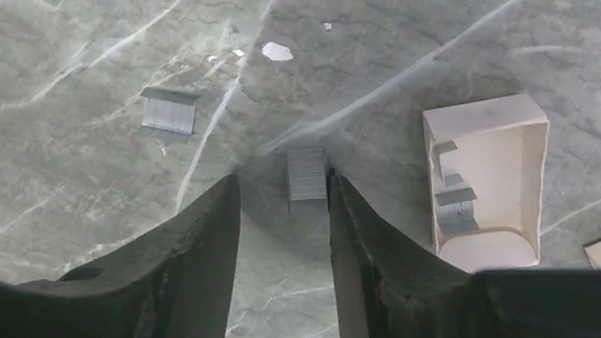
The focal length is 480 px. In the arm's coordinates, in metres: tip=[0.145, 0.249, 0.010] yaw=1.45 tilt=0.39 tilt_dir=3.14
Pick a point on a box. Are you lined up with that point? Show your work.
Box: at (486, 147)
Where the gripper would land: (283, 184)
Error right in the image: about 0.061 m
Error up in the image: about 0.015 m
Image right, in the arm's axes = (cos(yaw), sin(yaw)) = (cos(1.45), sin(1.45)) = (0.121, 0.993)
Image up, in the arm's axes = (-sin(yaw), cos(yaw)) = (-0.993, 0.121)
Move = error right * image right + error up * image up = 0.061 * (0.121, 0.993) + 0.015 * (-0.993, 0.121) = (-0.008, 0.062) m
Goal = tip + move = (0.145, 0.249) + (-0.008, 0.062) = (0.137, 0.311) m
Distance to move = sqrt((-0.008)^2 + 0.062^2) = 0.063 m
Lined up (within 0.02 m)? 0.063 >= 0.02, so no
